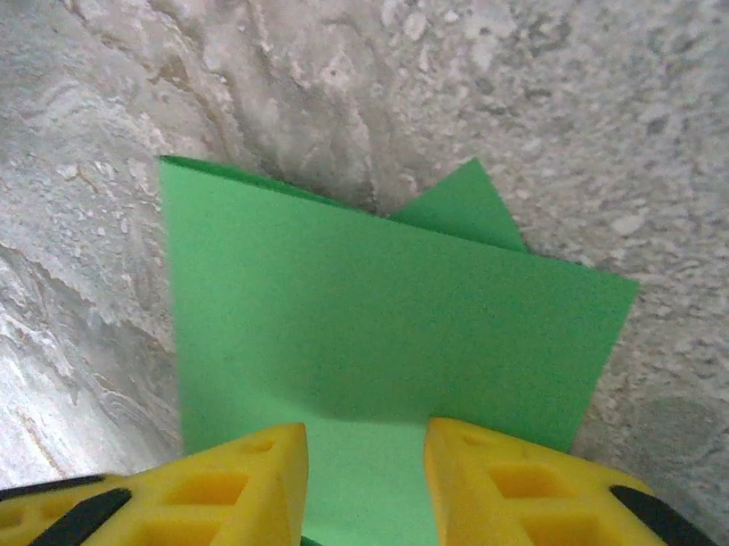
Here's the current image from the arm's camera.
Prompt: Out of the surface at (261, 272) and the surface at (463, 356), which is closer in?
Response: The surface at (463, 356)

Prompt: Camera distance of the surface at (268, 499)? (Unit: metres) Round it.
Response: 0.06 m

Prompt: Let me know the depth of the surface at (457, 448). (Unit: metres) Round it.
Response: 0.08 m

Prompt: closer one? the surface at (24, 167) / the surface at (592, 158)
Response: The surface at (592, 158)

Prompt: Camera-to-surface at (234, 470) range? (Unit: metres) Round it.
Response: 0.07 m

